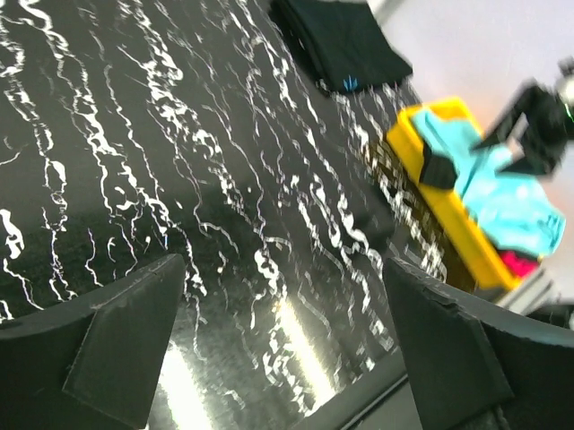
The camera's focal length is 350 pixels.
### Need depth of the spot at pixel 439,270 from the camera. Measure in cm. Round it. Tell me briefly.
Around 61 cm.

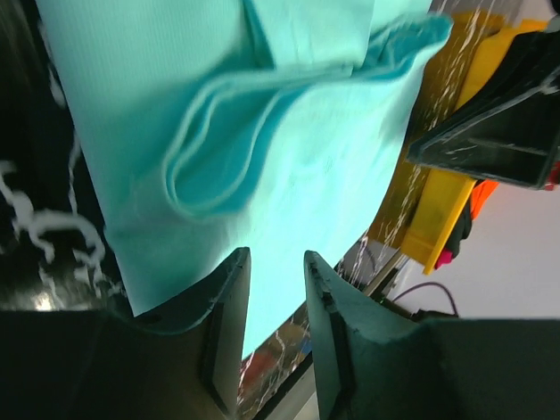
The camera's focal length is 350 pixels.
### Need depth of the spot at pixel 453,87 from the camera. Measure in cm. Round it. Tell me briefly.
Around 40 cm.

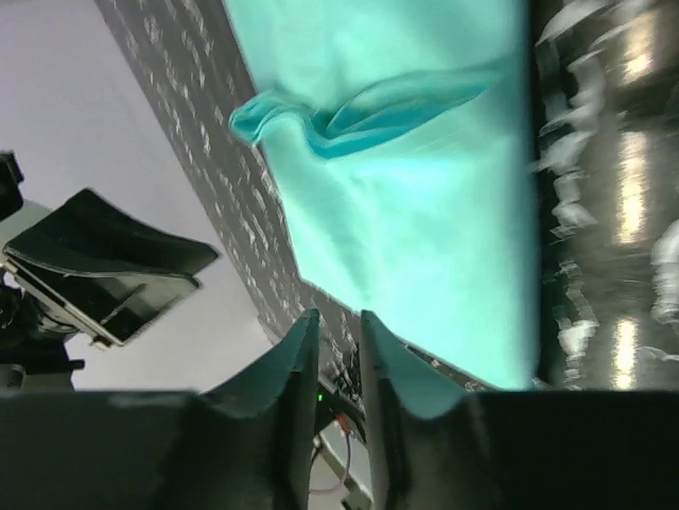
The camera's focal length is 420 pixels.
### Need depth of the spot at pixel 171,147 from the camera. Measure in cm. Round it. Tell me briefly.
Around 78 cm.

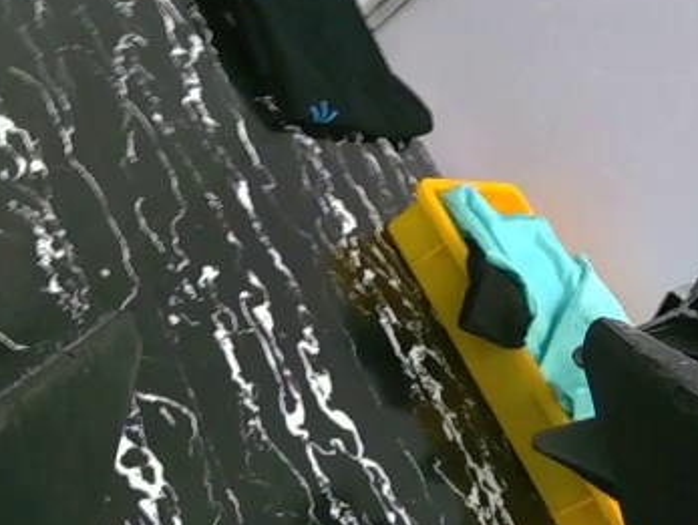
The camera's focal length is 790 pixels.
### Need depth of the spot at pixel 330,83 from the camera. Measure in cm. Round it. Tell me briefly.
Around 77 cm.

